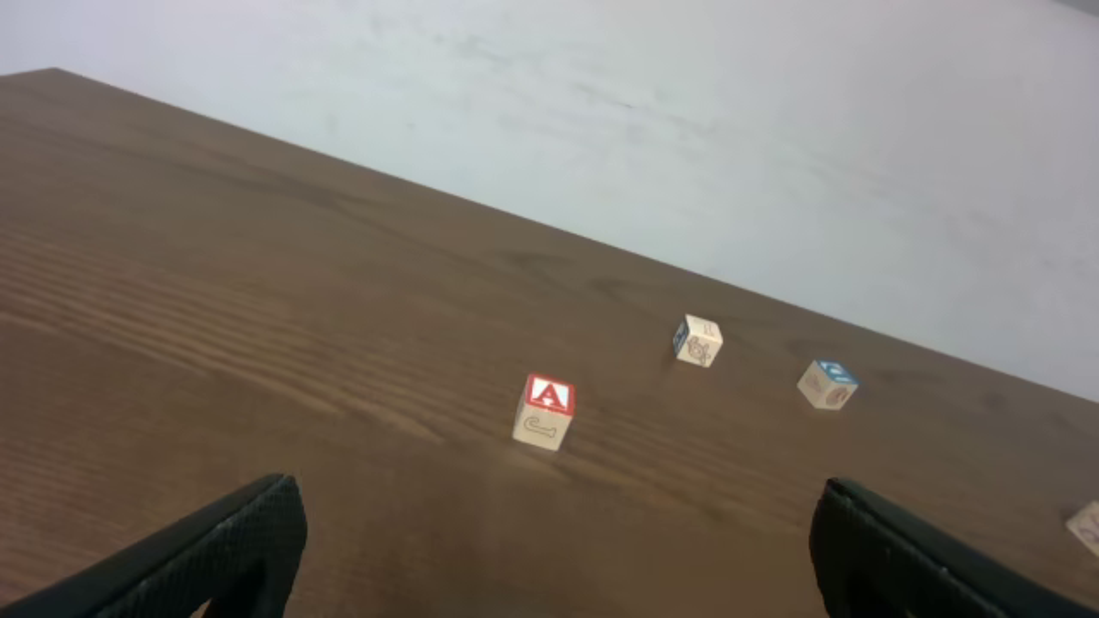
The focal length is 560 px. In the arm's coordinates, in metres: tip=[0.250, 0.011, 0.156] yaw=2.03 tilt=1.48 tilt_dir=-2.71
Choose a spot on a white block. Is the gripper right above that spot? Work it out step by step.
White block: pixel (826, 385)
Spot straight below the gripper: below the picture
Error right in the picture ≈ 0.285 m
Error up in the picture ≈ 0.300 m
Picture right, in the arm's axes = (cos(yaw), sin(yaw)) = (cos(2.03), sin(2.03)) = (-0.443, 0.896)
Picture up, in the arm's axes = (-sin(yaw), cos(yaw)) = (-0.896, -0.443)
Move = error right × picture right + error up × picture up = 0.285 × (-0.443, 0.896) + 0.300 × (-0.896, -0.443) = (-0.395, 0.122) m
Target = tip + move = (0.250, 0.011) + (-0.395, 0.122) = (-0.145, 0.133) m
Length of the move = √((-0.395)² + 0.122²) = 0.413 m
Lined up (within 0.02 m)? 0.413 ≥ 0.02, so no
